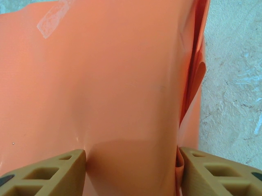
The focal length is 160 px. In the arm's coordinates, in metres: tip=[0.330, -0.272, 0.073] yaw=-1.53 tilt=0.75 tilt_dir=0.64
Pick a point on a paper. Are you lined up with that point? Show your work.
Paper: pixel (123, 90)
Going straight down, the gripper lands at: (130, 154)
Gap right in the image ≈ 0.002 m
Gap up in the image ≈ 0.037 m
Image right, in the arm's axes = (cos(yaw), sin(yaw)) = (cos(-1.53), sin(-1.53)) = (0.041, -0.999)
Image up, in the arm's axes = (-sin(yaw), cos(yaw)) = (0.999, 0.041)
Move = gap right * image right + gap up * image up = 0.002 * (0.041, -0.999) + 0.037 * (0.999, 0.041) = (0.037, 0.000) m
Goal = tip + move = (0.330, -0.272) + (0.037, 0.000) = (0.367, -0.272) m
Distance to move = sqrt(0.037^2 + 0.000^2) = 0.037 m
Lined up (within 0.02 m)? 0.037 >= 0.02, so no
